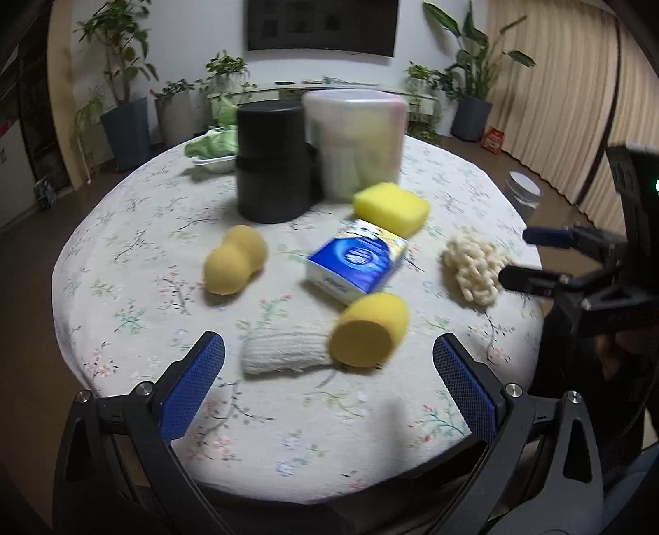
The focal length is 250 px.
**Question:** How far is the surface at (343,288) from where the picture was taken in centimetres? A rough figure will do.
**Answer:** 17 centimetres.

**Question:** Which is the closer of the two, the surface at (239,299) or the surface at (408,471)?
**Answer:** The surface at (408,471), I think.

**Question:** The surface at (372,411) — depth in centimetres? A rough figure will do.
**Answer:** The depth is 13 centimetres.

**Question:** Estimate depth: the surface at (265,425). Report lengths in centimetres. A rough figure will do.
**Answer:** Looks like 12 centimetres.

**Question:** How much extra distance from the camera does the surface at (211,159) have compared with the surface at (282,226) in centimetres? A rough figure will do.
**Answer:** It's 5 centimetres farther away.

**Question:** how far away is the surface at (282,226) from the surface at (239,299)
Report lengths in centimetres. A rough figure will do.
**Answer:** About 9 centimetres apart.

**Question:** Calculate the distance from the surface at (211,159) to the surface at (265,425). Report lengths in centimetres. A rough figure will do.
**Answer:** About 32 centimetres apart.

